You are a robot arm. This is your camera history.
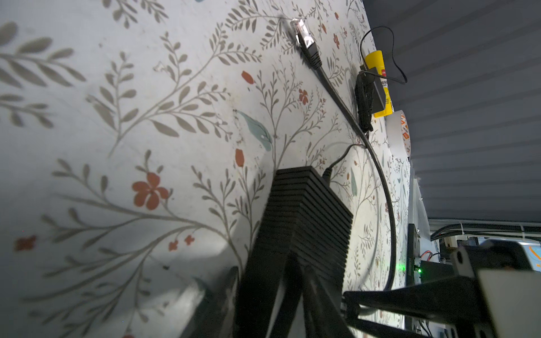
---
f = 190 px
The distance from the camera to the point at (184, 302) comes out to 81 mm.
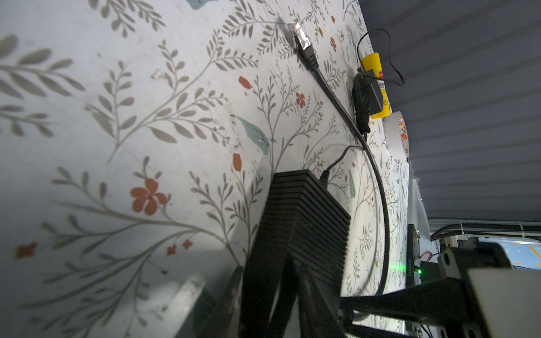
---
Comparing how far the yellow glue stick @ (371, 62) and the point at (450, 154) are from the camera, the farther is the point at (450, 154).
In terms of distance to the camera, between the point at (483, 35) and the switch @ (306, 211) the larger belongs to the point at (483, 35).
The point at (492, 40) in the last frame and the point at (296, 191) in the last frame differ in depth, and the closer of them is the point at (296, 191) in the last frame.
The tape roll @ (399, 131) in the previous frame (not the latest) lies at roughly 360 mm from the camera.
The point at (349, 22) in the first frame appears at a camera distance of 286 mm.
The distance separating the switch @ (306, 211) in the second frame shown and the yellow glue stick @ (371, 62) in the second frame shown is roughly 284 mm.
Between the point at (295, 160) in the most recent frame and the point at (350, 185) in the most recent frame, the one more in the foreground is the point at (295, 160) in the most recent frame.
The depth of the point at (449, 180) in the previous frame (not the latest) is 547 mm.
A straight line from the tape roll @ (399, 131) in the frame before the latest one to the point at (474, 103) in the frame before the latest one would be 217 mm long.
